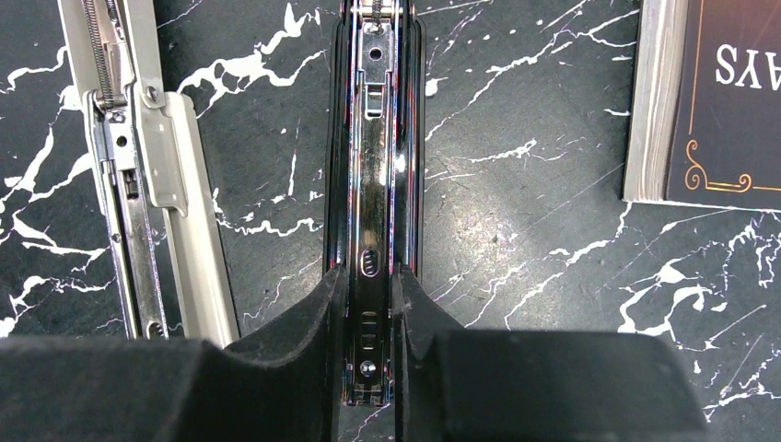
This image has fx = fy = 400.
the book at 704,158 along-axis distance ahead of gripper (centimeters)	2.4
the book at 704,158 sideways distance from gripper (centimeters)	11.9 to the right
